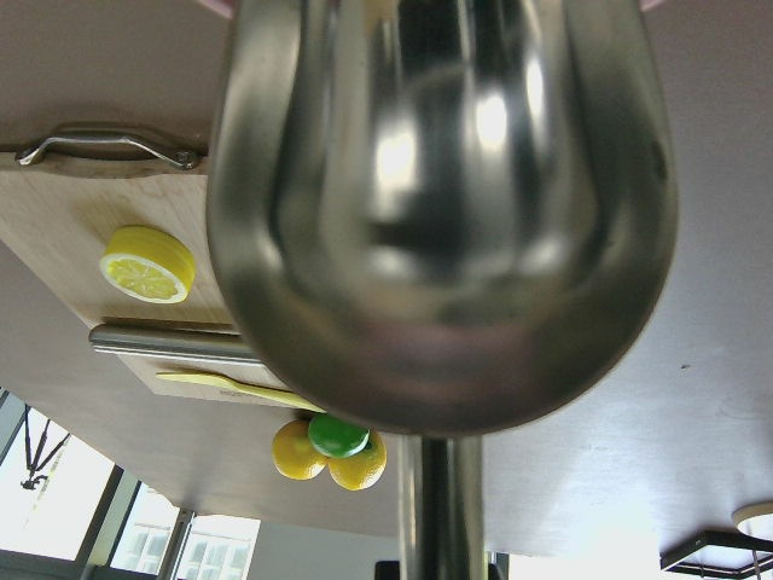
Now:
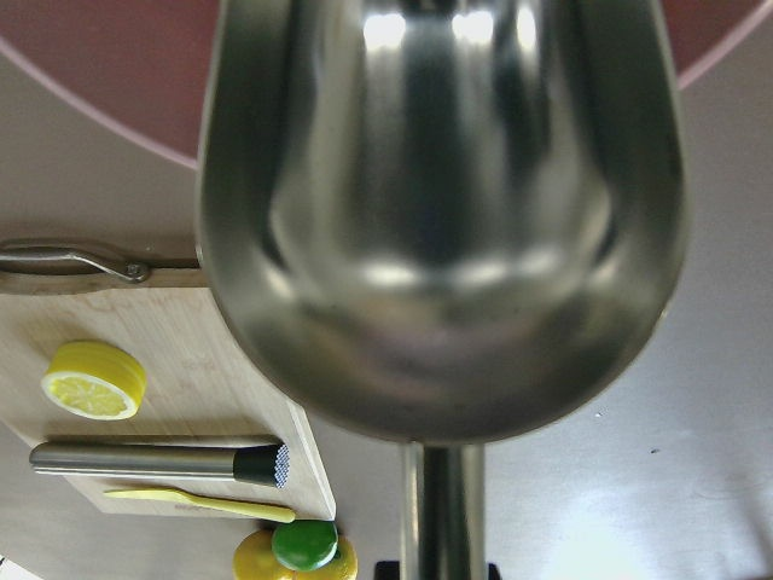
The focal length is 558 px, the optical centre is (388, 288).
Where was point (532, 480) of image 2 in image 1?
hidden
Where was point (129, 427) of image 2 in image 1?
[179, 312]
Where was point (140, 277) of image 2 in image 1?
[190, 164]
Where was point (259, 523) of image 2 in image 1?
[296, 412]
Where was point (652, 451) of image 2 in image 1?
[683, 366]
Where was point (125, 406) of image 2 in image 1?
[176, 290]
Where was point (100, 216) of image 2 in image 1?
[152, 100]
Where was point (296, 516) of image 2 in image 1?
hidden
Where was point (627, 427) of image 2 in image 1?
[659, 340]
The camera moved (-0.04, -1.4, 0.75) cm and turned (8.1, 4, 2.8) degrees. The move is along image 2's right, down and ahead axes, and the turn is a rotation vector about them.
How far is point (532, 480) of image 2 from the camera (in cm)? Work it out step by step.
In image 1: hidden, so can't triangulate
Depth ≈ 48.6 cm
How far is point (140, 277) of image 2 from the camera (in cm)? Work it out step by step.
In image 1: (190, 164)
Lens distortion: small
Without the rotation = (190, 164) rotated by (-8.1, -4, -2.8) degrees = (145, 253)
Disparity in y = 253 - 277 = -24 px
Pixels from centre = 253 - 288 = -35 px
Depth = (focal length × move down - pixels from centre × move ahead) / disparity = (558 × (-1.4) - (-35) × 0.75) / (-24) = (-781.2 - (-26.25)) / (-24) = -754.95 / (-24) = 31.5 cm
